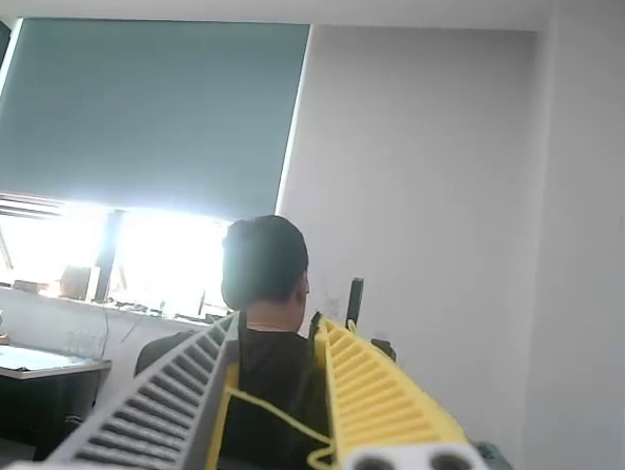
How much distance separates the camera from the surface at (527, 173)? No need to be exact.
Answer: about 178 centimeters
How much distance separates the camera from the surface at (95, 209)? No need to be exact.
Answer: about 228 centimeters
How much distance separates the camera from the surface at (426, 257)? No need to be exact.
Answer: about 181 centimeters
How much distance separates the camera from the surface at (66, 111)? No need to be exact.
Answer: about 236 centimeters
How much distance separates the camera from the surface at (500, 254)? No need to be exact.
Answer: about 176 centimeters
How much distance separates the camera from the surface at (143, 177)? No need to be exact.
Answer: about 218 centimeters
